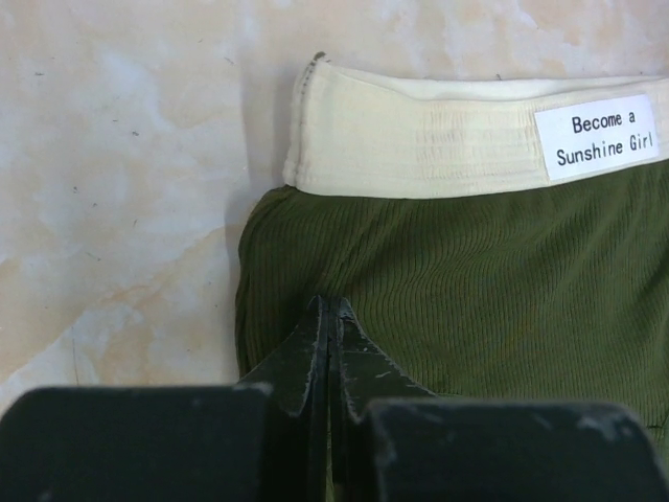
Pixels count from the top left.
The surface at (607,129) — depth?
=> Relative to the camera, the surface at (607,129) sits at a depth of 0.191 meters.
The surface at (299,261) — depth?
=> Relative to the camera, the surface at (299,261) sits at a depth of 0.148 meters.
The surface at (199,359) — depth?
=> Relative to the camera, the surface at (199,359) sits at a depth of 0.140 meters.
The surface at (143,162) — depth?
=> Relative to the camera, the surface at (143,162) sits at a depth of 0.134 meters.
